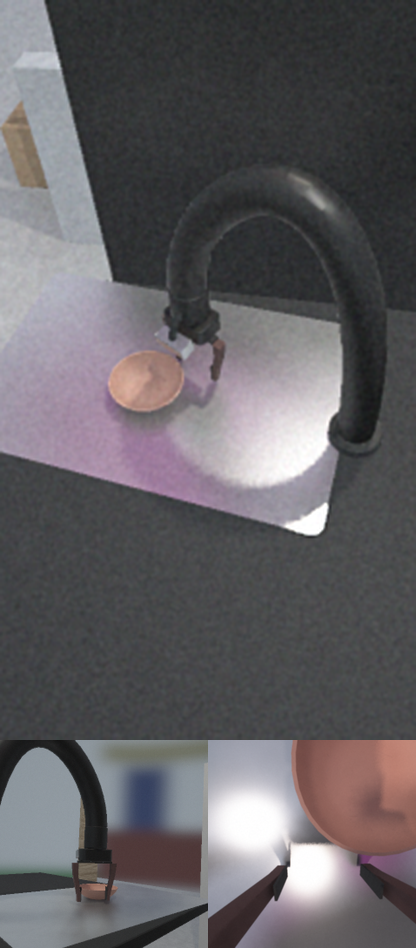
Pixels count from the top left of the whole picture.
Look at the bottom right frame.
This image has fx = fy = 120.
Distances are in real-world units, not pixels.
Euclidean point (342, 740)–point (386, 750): 4 cm
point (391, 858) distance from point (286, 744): 16 cm
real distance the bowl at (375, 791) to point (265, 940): 22 cm
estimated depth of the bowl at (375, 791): 11 cm
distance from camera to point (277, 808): 12 cm
